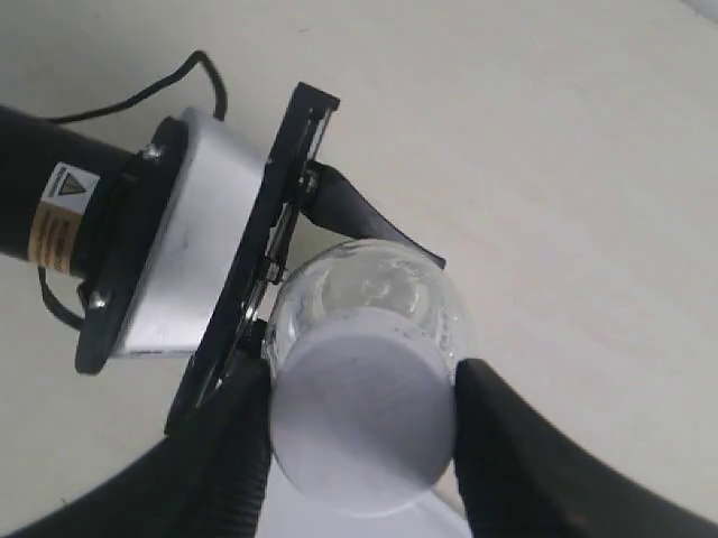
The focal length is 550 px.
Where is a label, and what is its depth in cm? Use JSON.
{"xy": [71, 185], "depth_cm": 19.6}
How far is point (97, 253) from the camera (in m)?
0.198
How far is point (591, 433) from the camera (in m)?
0.321
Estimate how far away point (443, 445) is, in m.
0.098
